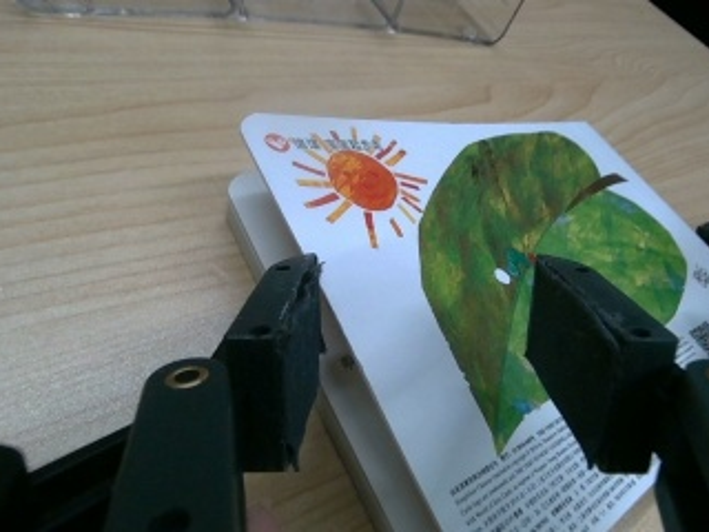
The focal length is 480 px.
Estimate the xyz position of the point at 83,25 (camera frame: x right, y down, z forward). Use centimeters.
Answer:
(-10.2, -9.1, 18.5)

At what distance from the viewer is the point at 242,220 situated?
0.142 m

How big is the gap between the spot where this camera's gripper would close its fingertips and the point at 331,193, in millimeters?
36

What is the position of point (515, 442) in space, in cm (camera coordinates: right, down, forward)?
(3.2, 3.5, 9.5)

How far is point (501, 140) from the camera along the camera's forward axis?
185mm

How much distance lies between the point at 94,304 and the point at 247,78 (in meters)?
0.114

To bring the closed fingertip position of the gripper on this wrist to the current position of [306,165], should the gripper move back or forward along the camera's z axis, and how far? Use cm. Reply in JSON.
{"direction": "forward", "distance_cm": 1.8}

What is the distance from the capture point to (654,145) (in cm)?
27.4

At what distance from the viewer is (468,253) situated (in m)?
0.140

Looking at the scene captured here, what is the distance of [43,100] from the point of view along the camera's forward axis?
15.8 cm

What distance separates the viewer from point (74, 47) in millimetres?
176

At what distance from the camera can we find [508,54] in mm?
285

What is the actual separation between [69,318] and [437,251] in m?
0.093

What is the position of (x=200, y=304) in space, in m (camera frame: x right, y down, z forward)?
(-0.041, 0.010, 0.132)

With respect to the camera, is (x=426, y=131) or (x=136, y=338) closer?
(x=136, y=338)

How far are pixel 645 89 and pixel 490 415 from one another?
32.2 cm

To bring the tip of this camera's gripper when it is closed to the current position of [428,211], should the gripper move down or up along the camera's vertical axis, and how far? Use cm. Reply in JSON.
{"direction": "up", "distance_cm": 2.3}

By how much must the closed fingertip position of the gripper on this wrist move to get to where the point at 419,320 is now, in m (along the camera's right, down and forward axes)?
(-0.001, 0.004, -0.007)

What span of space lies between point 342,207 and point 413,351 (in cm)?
4.4

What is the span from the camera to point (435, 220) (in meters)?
0.139

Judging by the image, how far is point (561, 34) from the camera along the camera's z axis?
332mm

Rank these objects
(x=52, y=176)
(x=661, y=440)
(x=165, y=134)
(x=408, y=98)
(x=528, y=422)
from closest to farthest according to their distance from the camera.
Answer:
(x=661, y=440)
(x=528, y=422)
(x=52, y=176)
(x=165, y=134)
(x=408, y=98)

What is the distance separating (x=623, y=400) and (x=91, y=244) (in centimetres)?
13.0

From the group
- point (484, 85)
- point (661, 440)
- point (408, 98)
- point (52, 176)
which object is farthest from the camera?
point (484, 85)

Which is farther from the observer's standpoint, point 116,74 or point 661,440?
point 116,74
